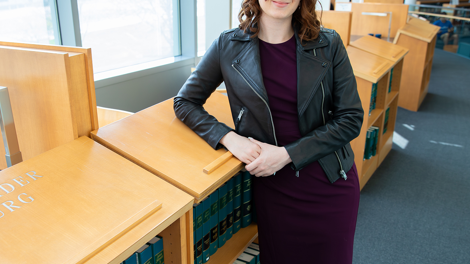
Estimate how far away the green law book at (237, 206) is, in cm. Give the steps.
Edge pixels: (237, 173), (237, 232)
Actual size ≈ 25.6 cm
Size in the image = 232 - 173 = 59 px
Focal length ≈ 390 px
Distance = focal length · actual size / size in the image = 390 · 25.6 / 59 = 169.2 cm
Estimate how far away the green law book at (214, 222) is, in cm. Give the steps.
Edge pixels: (214, 191), (214, 254)
Actual size ≈ 25.1 cm
Size in the image = 254 - 191 = 63 px
Distance = focal length · actual size / size in the image = 390 · 25.1 / 63 = 155.4 cm
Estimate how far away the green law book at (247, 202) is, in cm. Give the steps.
Edge pixels: (247, 170), (246, 227)
Actual size ≈ 25.5 cm
Size in the image = √((247 - 246)² + (227 - 170)²) = 57 px
Distance = focal length · actual size / size in the image = 390 · 25.5 / 57 = 174.5 cm
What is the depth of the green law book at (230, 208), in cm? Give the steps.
Edge pixels: (230, 179), (229, 239)
Actual size ≈ 25.4 cm
Size in the image = √((230 - 229)² + (239 - 179)²) = 60 px
Distance = focal length · actual size / size in the image = 390 · 25.4 / 60 = 165.1 cm
